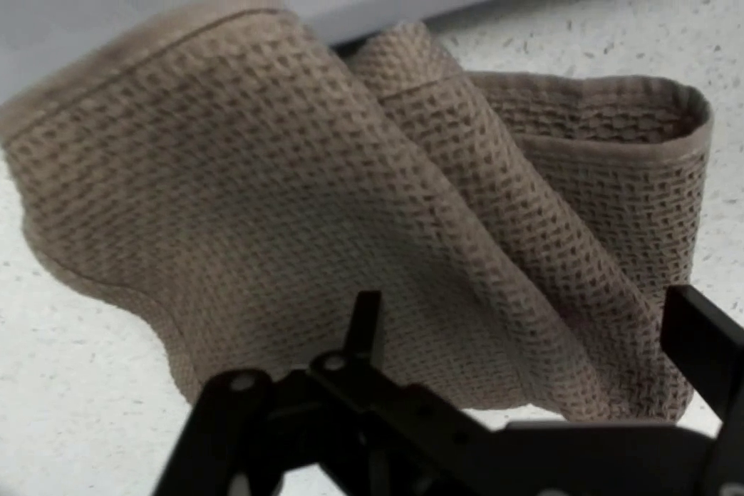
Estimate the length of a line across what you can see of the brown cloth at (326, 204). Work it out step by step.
True size ~ 19.7 cm
Opposite edges: (18, 188), (696, 224)
Apparent size = sqrt((696 - 18)**2 + (224 - 188)**2) = 679 px
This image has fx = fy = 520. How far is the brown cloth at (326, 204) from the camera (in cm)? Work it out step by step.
Distance from the camera = focal length * true size / apparent size = 520 * 19.7 / 679 = 15.1 cm
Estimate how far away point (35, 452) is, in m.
0.288
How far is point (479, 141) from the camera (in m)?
0.144
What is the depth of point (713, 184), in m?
0.181
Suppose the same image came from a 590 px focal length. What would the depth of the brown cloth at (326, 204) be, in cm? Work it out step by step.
Distance from the camera = focal length * true size / apparent size = 590 * 19.7 / 679 = 17.1 cm
